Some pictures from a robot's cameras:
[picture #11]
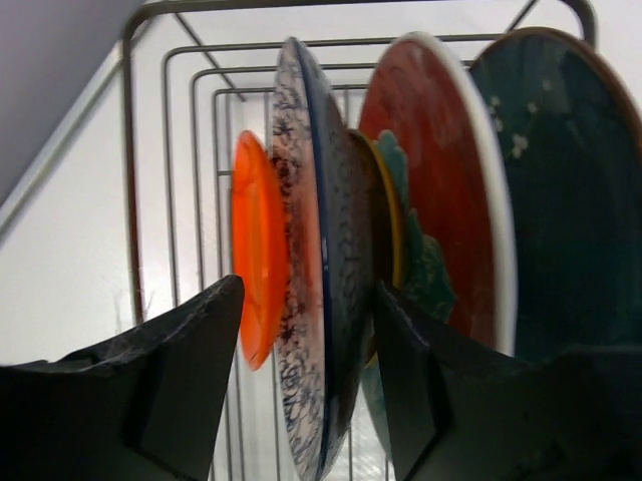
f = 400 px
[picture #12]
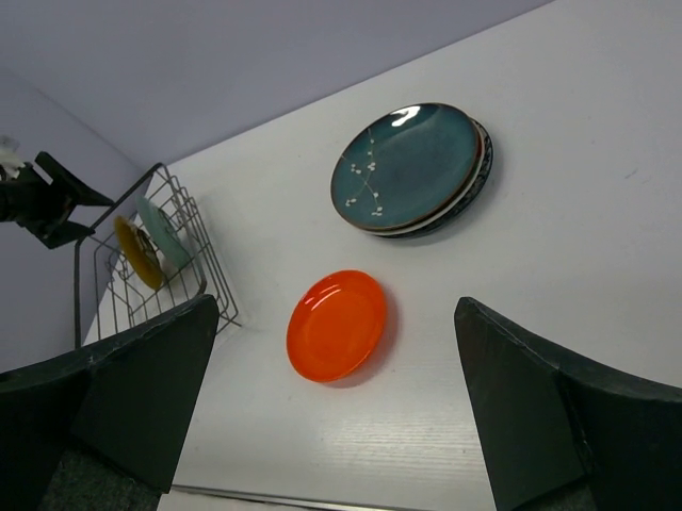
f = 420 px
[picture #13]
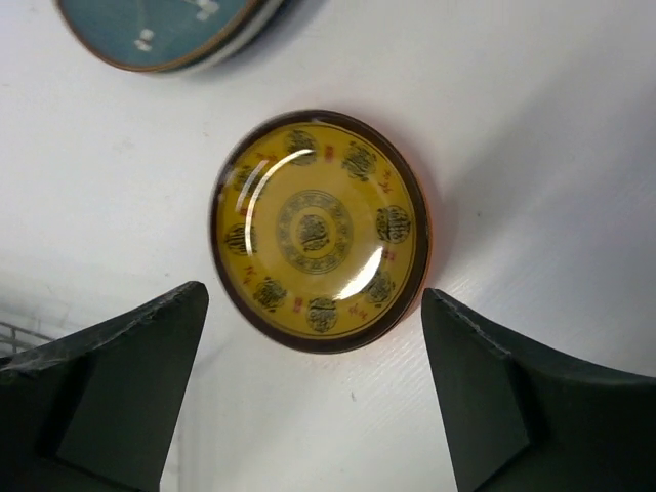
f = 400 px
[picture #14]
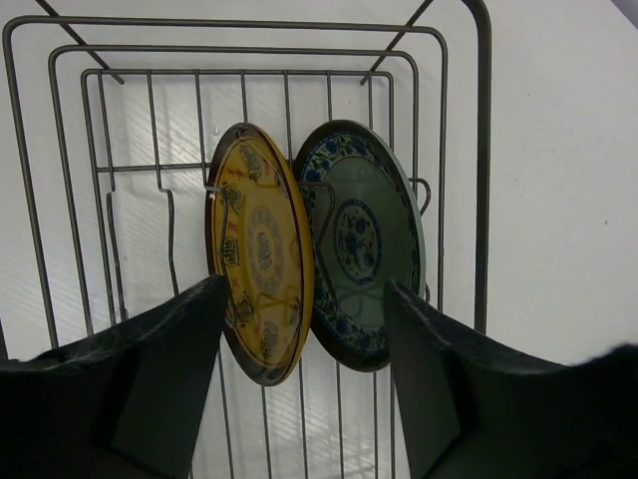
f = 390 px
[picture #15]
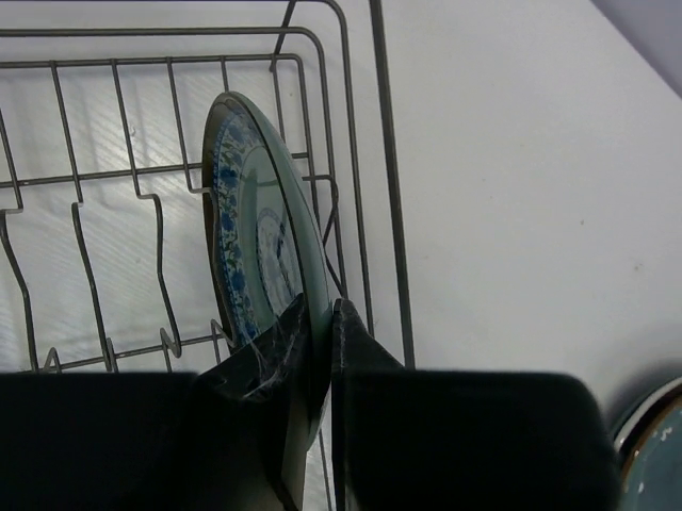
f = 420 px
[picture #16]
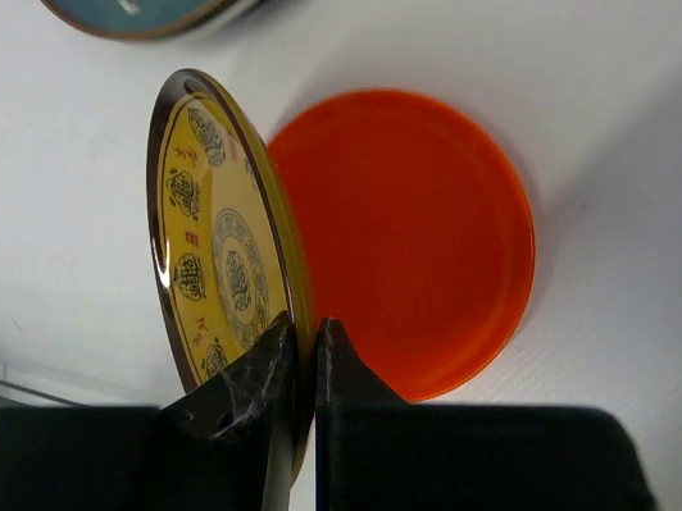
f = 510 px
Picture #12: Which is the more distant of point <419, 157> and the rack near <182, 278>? rack near <182, 278>
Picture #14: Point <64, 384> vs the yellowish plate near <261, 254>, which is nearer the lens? point <64, 384>
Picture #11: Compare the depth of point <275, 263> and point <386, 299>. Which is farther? point <275, 263>
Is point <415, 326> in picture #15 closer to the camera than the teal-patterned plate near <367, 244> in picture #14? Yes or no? no
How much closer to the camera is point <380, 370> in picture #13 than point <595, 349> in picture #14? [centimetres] 12.2
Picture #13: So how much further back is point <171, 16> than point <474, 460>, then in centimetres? 16.7
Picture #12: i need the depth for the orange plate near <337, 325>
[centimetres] 54.5
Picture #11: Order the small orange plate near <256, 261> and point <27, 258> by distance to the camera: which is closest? small orange plate near <256, 261>
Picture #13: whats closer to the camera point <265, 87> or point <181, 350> point <181, 350>
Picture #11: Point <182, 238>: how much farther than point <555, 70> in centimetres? 18.5
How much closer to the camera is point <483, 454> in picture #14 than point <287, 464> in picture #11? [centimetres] 28.1
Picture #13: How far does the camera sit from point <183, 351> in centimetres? 13.0
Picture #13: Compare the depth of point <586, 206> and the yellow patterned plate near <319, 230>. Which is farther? yellow patterned plate near <319, 230>
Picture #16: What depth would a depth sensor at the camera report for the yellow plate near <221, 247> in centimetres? 20.0
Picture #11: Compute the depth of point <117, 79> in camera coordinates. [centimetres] 32.6
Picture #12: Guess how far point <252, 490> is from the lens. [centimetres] 49.8
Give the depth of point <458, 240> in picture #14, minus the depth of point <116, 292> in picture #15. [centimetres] 6.8
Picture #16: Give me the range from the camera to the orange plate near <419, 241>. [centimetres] 23.6
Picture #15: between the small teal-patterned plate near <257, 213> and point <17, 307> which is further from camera point <17, 307>
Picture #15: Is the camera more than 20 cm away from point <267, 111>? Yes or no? yes
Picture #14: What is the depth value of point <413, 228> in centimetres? 17.5
